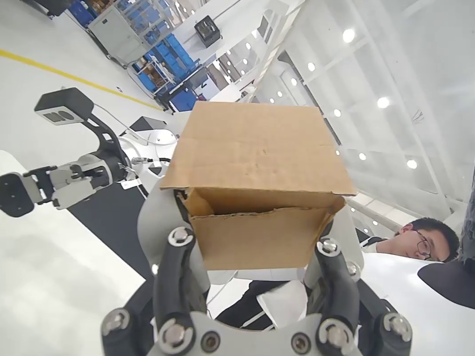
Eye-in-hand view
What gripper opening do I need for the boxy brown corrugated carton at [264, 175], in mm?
87 millimeters
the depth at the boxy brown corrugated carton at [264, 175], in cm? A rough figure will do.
10 centimeters
